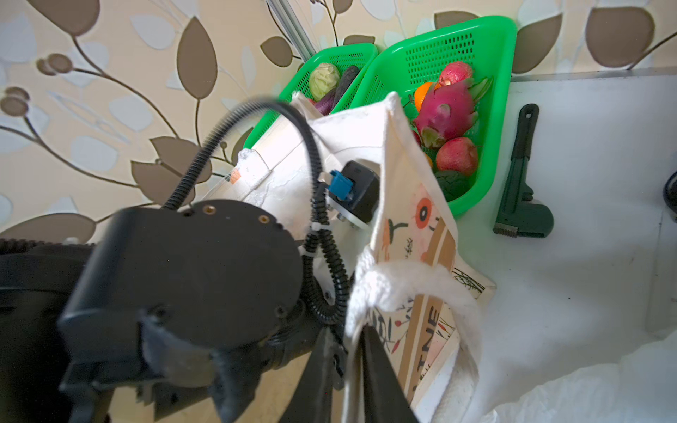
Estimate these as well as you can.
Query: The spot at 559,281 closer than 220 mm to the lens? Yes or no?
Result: No
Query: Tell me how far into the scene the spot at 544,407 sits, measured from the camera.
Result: Around 18.2 cm
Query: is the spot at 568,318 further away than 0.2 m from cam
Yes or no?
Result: Yes
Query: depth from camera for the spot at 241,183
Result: Around 24.2 cm
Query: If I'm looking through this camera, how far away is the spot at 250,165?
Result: Around 23.8 cm
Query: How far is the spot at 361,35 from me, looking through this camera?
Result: Around 57.4 cm
